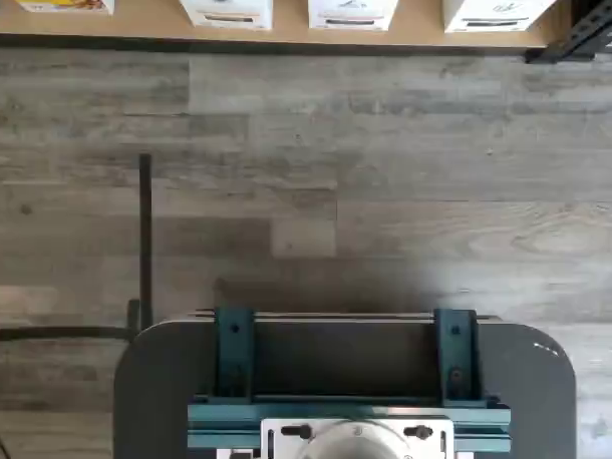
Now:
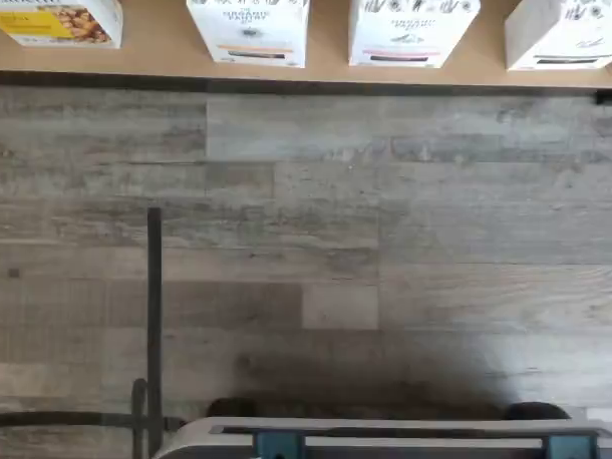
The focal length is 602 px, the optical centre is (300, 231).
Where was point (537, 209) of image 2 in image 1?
[472, 155]
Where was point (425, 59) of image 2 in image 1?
[372, 22]
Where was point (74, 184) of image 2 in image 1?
[76, 134]
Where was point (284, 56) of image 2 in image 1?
[252, 20]
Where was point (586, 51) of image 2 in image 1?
[504, 14]
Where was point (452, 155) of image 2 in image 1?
[401, 108]
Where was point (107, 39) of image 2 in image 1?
[102, 6]
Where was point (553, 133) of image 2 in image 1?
[487, 89]
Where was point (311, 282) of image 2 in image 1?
[279, 217]
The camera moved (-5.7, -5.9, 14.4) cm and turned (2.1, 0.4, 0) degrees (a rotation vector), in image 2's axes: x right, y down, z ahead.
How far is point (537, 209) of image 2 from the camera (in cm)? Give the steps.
Same point in image 1: (472, 155)
Lens distortion: small
Corrected for the turn = (472, 155) rotated by (-2.1, -0.4, 0) degrees = (467, 177)
Disparity in x = 467 − 537 = -70 px
Pixels from centre = 467 − 300 = 167 px
Depth = (focal length × move right − pixels from centre × move ahead) / disparity = (602 × (-5.7) − 167 × 14.4) / (-70) = (-3431.4 − 2404.8) / (-70) = -5836.2 / (-70) = 83.4 cm
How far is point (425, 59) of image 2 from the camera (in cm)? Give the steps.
Same point in image 1: (372, 22)
Lens distortion: small
Corrected for the turn = (372, 22) rotated by (-2.1, -0.4, 0) degrees = (367, 47)
Disparity in x = 367 − 425 = -58 px
Pixels from centre = 367 − 300 = 67 px
Depth = (focal length × move right − pixels from centre × move ahead) / disparity = (602 × (-5.7) − 67 × 14.4) / (-58) = (-3431.4 − 964.8) / (-58) = -4396.2 / (-58) = 75.8 cm
